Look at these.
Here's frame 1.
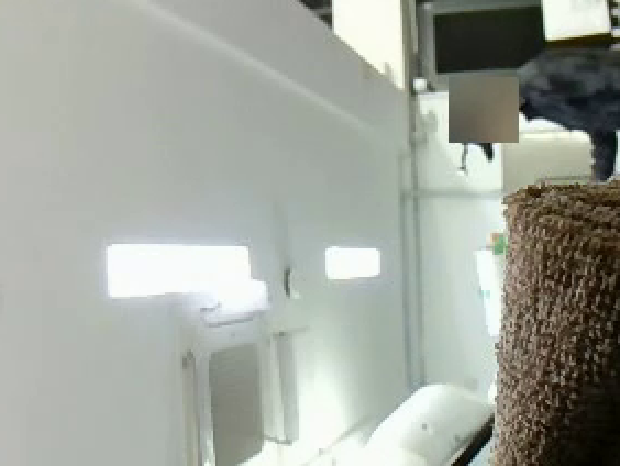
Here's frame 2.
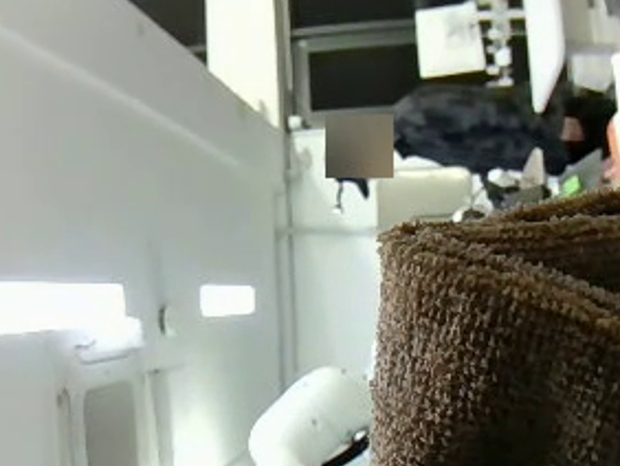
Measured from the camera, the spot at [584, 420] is 11 centimetres away.
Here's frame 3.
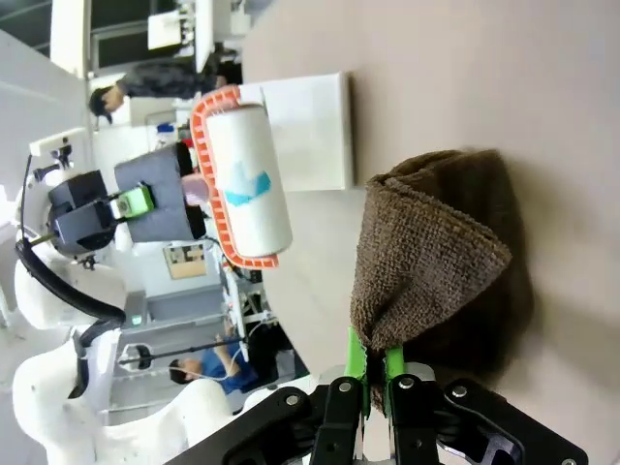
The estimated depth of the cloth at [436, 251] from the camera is 12 centimetres.
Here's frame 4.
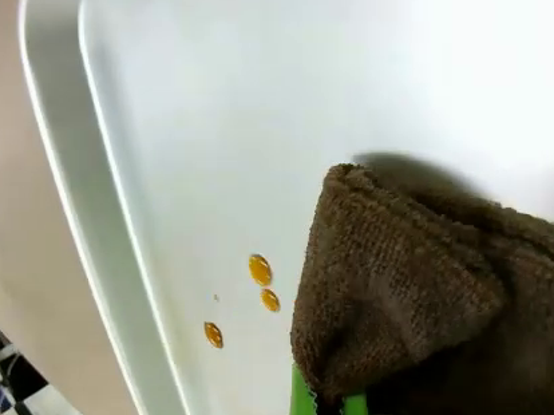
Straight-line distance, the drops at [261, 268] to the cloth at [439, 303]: 9 centimetres.
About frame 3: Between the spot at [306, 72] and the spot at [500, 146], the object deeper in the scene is the spot at [306, 72].
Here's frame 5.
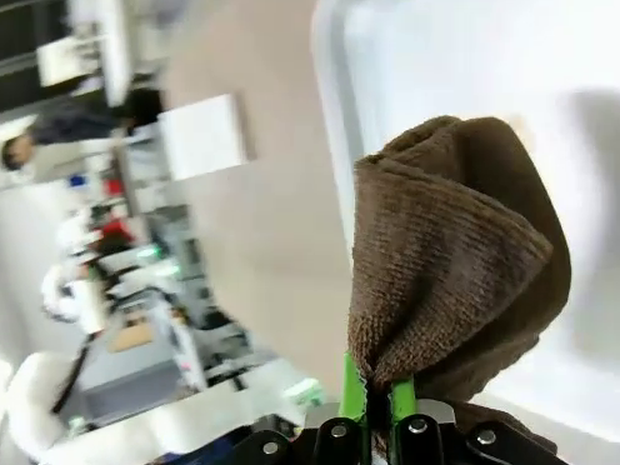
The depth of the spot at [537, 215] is 13 centimetres.
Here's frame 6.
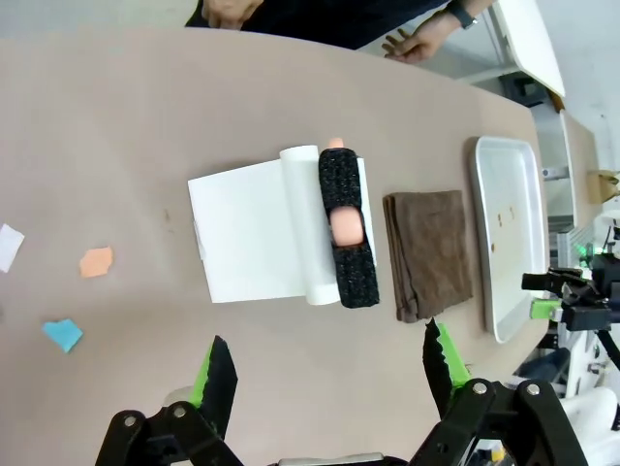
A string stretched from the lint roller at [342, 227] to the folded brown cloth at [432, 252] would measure 31 centimetres.
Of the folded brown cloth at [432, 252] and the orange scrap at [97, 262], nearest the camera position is the orange scrap.
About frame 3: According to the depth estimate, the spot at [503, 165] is 16 centimetres from the camera.
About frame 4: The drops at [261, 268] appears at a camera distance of 18 centimetres.
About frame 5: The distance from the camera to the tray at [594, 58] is 19 centimetres.
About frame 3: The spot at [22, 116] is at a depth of 246 centimetres.
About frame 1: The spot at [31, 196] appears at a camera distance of 228 centimetres.
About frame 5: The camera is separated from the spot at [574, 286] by 25 centimetres.
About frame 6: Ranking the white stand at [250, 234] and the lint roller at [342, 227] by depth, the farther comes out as the white stand.
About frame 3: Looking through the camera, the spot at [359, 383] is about 11 centimetres away.
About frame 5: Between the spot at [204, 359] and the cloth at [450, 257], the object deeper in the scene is the spot at [204, 359].
